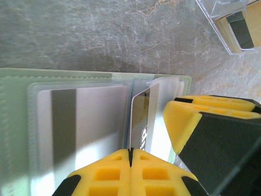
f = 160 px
the credit card @ <141, 118> distance from viewpoint: 0.12 metres
camera-to-surface at <177, 158> distance: 0.21 metres
the surface at <123, 150> or the surface at <13, 51> farther away: The surface at <123, 150>
depth reading for the surface at <93, 11>: 0.08 metres
est. distance the credit card @ <141, 118> to the surface at <13, 51>: 0.09 metres
the surface at <164, 106> z distance from camera: 0.15 metres
depth offset the surface at <170, 109> relative to the surface at <11, 88>: 0.06 metres
